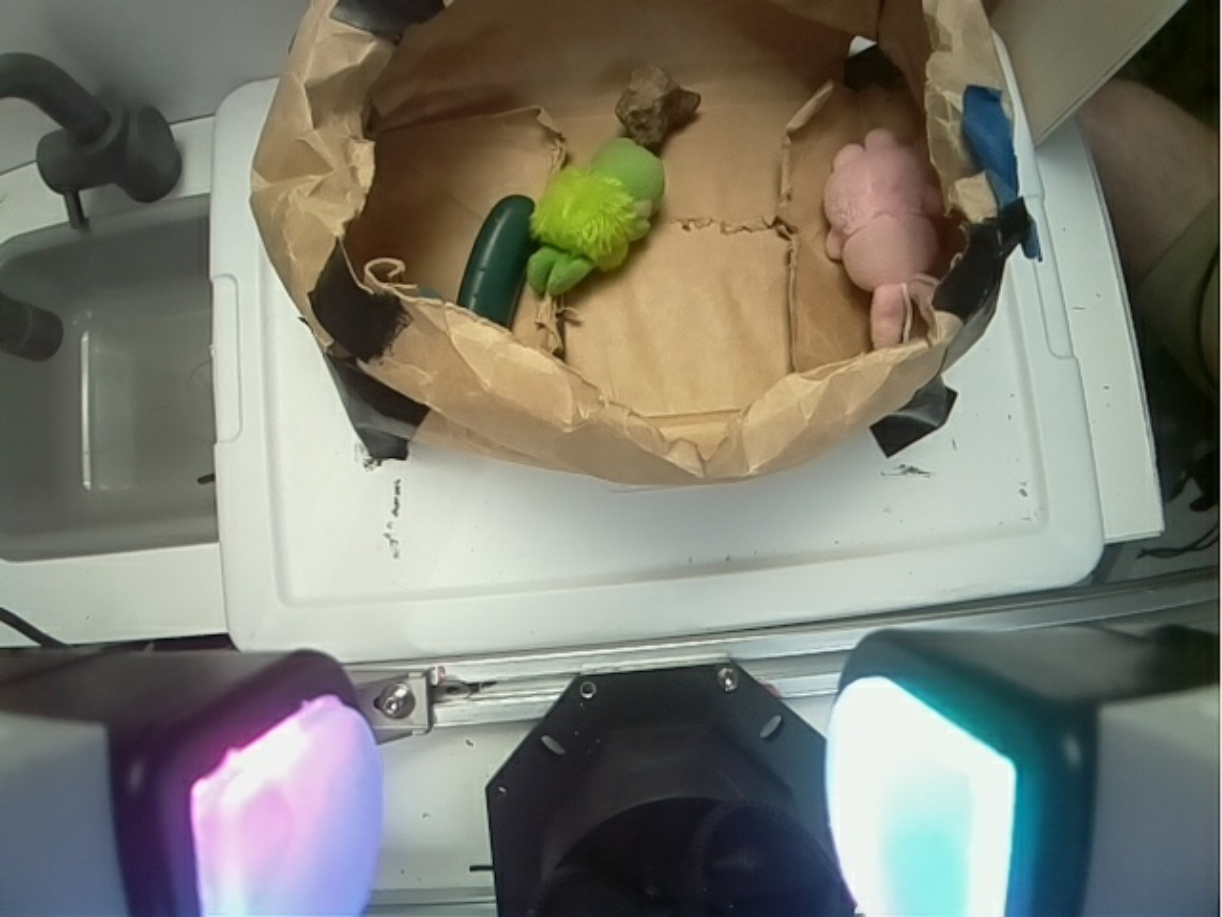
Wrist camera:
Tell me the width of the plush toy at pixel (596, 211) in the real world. About 0.04 m.
